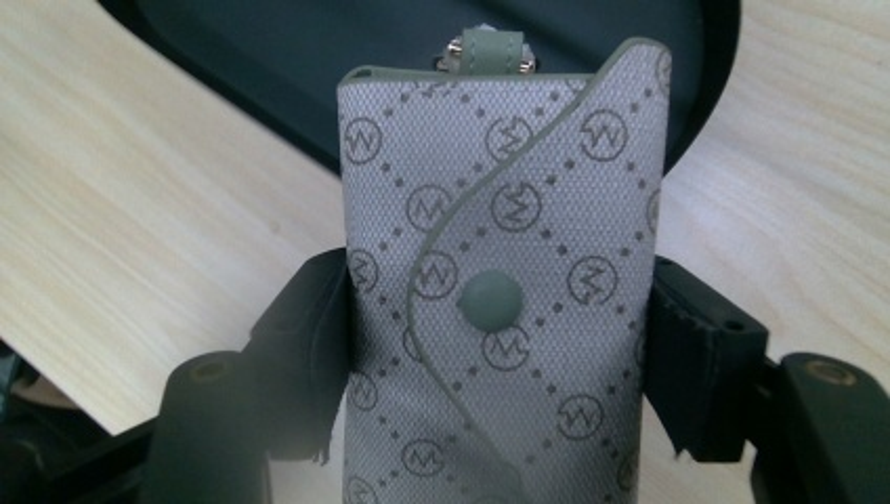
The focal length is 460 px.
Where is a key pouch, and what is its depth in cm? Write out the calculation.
Position in the image: (502, 164)
Edge pixels: (349, 267), (651, 267)
Span in the image = 651 − 349 = 302 px
Real span ≈ 5.2 cm
Depth = focal length × real span ÷ span in the image = 460 × 5.2 ÷ 302 = 7.9 cm
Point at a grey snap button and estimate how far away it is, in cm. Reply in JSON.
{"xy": [490, 303], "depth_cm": 7.5}
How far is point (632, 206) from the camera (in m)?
0.07
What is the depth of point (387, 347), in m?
0.08
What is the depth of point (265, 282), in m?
0.22
